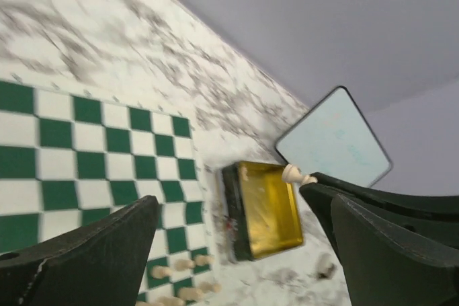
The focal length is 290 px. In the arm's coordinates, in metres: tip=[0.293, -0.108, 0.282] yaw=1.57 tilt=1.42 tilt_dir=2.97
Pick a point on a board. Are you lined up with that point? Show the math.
Board: pixel (76, 153)
Going straight down, the gripper lands at: (59, 260)
Offset right in the image: about -0.016 m (as if seen from straight overhead; perspective puts the point's pixel right of the landing spot)
Offset up in the image: about 0.122 m
Image right, in the arm's axes = (cos(yaw), sin(yaw)) = (cos(1.57), sin(1.57)) = (0.001, 1.000)
Image up, in the arm's axes = (-sin(yaw), cos(yaw)) = (-1.000, 0.001)
Move = offset right * image right + offset up * image up = -0.016 * (0.001, 1.000) + 0.122 * (-1.000, 0.001) = (-0.122, -0.016) m
Target = tip + move = (0.293, -0.108) + (-0.122, -0.016) = (0.171, -0.124) m
Length of the move = sqrt((-0.122)^2 + (-0.016)^2) = 0.123 m
Lined up (within 0.02 m)? 0.123 >= 0.02, so no
